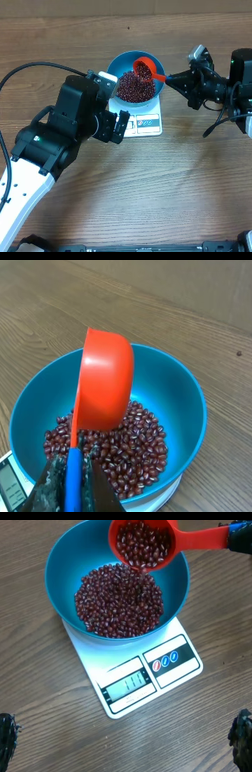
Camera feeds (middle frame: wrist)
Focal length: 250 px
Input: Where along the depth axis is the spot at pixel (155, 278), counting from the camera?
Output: Approx. 51.9cm
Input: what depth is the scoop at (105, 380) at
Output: Approx. 12.8cm
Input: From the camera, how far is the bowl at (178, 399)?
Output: Approx. 25.1cm
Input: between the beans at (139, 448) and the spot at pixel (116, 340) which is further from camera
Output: The beans at (139, 448)
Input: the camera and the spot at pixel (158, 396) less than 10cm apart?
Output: No
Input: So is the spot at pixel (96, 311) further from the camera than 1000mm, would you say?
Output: No
